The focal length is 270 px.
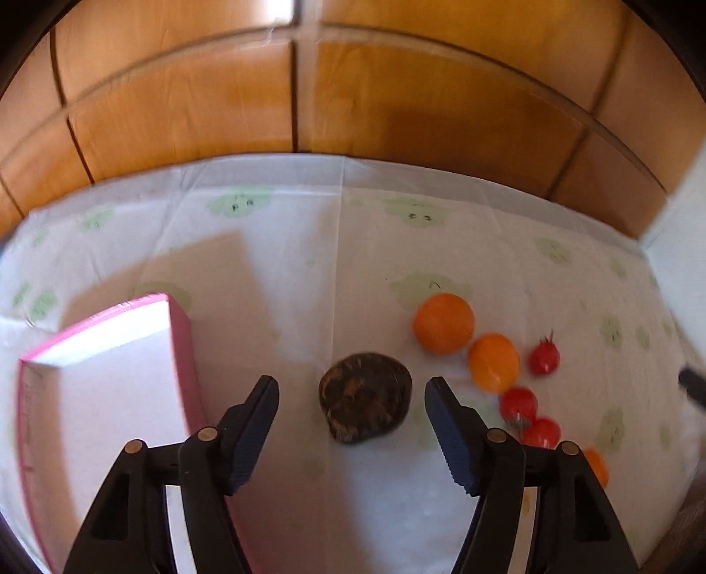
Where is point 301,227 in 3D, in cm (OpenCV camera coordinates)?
(-4.0, -6.4, 20.9)

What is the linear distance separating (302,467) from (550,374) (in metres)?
0.189

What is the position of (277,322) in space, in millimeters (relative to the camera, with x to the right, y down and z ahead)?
(-46, 9, 165)

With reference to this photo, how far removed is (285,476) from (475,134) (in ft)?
1.262

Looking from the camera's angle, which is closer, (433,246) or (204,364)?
(204,364)

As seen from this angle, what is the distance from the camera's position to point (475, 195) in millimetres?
265

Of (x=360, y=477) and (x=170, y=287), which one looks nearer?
(x=360, y=477)

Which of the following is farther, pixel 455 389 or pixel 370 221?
pixel 370 221

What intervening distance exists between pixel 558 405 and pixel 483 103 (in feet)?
1.058

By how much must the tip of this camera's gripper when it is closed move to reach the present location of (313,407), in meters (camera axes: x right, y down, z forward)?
(-0.021, 0.020, 0.011)

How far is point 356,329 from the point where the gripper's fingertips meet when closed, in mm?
44

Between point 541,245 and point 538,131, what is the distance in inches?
6.55

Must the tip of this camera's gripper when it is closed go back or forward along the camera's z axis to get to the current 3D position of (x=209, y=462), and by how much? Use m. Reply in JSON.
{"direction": "back", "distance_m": 0.071}

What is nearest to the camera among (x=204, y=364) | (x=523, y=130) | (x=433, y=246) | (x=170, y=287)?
(x=204, y=364)

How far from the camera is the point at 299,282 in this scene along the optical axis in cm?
18.2

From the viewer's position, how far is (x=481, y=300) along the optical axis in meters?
0.193

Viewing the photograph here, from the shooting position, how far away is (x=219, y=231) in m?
0.200

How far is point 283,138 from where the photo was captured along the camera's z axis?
0.901 ft

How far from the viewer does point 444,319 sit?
149 mm

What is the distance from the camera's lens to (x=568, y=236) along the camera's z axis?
0.264m

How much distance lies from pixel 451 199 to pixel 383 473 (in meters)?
0.254

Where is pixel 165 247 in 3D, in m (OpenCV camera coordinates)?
(-0.157, -0.051, 0.186)

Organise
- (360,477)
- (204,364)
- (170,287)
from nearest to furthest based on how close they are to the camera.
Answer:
(360,477), (204,364), (170,287)

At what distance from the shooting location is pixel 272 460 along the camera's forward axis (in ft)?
0.404

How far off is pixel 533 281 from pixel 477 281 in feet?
0.225

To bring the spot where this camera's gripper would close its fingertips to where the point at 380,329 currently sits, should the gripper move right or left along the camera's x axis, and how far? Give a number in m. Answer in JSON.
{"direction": "right", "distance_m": 0.019}

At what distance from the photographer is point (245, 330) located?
0.160m
